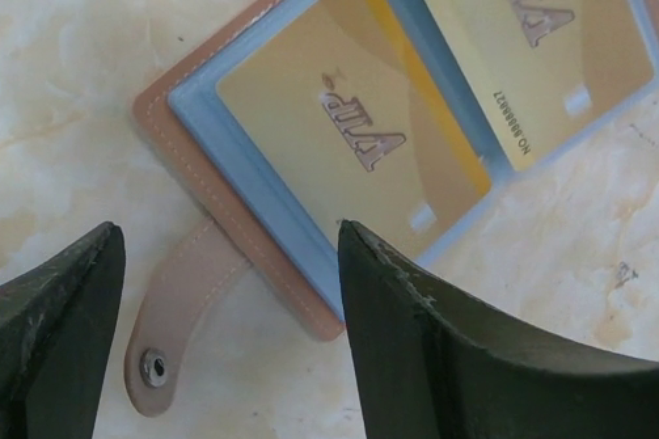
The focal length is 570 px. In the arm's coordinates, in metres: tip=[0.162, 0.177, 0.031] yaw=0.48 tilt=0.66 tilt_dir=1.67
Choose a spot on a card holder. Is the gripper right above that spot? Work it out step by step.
Card holder: at (201, 139)
Spot straight below the gripper: (213, 210)
Error right in the picture ≈ -0.005 m
Error up in the picture ≈ 0.023 m
Picture right, in the arm's axes = (cos(yaw), sin(yaw)) = (cos(0.48), sin(0.48)) = (0.887, 0.462)
Picture up, in the arm's axes = (-sin(yaw), cos(yaw)) = (-0.462, 0.887)
Move = error right · picture right + error up · picture up = -0.005 · (0.887, 0.462) + 0.023 · (-0.462, 0.887) = (-0.015, 0.018) m
Goal = tip + move = (0.162, 0.177) + (-0.015, 0.018) = (0.147, 0.195) m
Length of the move = √((-0.015)² + 0.018²) = 0.023 m
Lined up (within 0.02 m)? 0.023 ≥ 0.02, so no
